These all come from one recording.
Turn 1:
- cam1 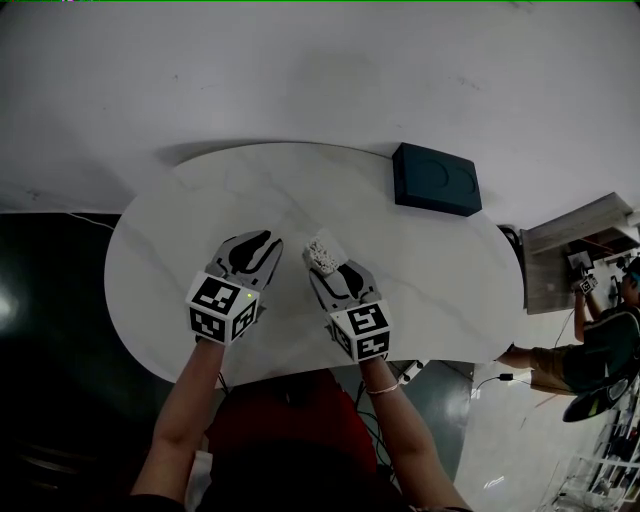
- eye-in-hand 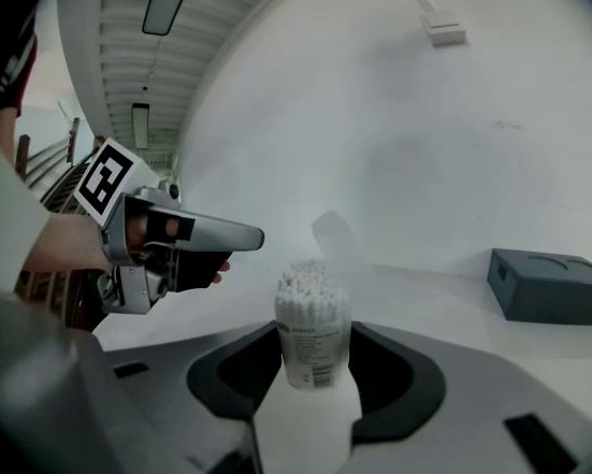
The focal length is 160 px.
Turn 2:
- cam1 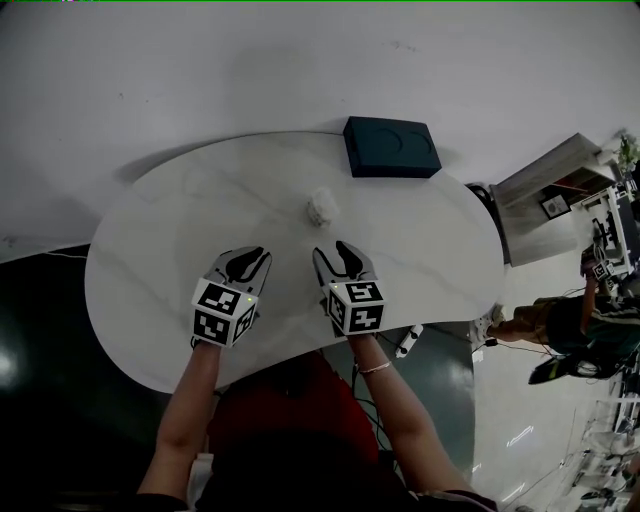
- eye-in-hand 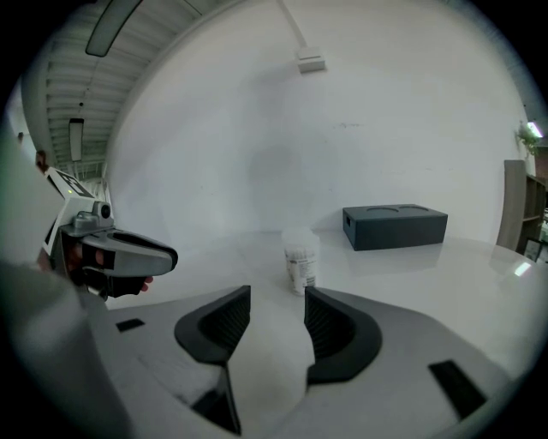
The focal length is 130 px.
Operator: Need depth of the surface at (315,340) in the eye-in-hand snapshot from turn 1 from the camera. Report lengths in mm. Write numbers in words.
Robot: seventy-eight millimetres
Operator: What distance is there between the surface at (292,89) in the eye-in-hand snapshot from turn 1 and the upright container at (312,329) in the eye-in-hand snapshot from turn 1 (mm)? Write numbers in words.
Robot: six hundred seventy-four millimetres
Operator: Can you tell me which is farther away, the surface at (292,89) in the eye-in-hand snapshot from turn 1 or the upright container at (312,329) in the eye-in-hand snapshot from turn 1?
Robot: the surface at (292,89) in the eye-in-hand snapshot from turn 1
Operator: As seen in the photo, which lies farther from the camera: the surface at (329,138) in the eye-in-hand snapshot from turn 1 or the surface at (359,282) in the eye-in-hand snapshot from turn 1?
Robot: the surface at (329,138) in the eye-in-hand snapshot from turn 1
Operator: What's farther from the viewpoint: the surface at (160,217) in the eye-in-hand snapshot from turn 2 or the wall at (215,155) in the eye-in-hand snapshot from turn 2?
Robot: the surface at (160,217) in the eye-in-hand snapshot from turn 2
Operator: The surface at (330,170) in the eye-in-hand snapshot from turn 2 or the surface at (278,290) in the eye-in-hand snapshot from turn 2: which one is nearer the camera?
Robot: the surface at (278,290) in the eye-in-hand snapshot from turn 2
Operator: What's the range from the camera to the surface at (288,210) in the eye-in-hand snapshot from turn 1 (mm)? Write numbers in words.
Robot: five hundred eighty-one millimetres
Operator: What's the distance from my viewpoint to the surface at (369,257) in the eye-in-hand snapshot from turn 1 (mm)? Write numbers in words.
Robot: four hundred two millimetres
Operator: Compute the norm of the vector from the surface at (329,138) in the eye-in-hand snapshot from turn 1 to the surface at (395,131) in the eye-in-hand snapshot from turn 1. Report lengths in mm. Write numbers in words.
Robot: one hundred eighty-two millimetres
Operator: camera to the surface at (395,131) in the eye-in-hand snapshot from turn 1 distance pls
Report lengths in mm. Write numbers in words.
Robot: two hundred eighty-seven millimetres
